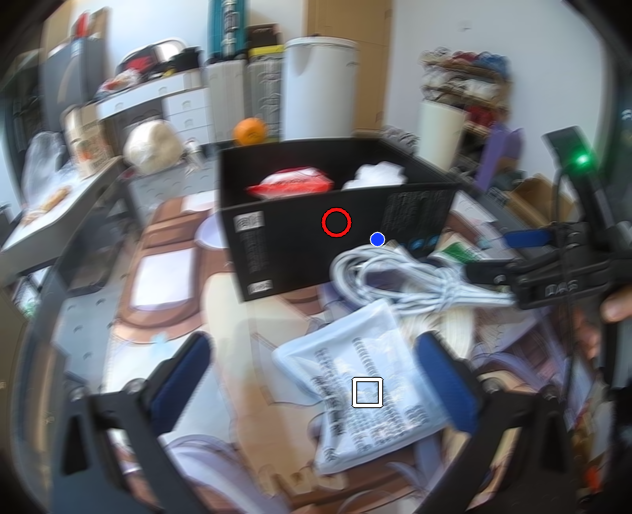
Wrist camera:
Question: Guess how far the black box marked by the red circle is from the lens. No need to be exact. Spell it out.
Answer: Six inches

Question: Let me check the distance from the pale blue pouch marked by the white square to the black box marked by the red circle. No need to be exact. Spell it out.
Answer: Four inches

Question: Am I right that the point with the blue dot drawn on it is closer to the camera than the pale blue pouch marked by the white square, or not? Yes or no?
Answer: No

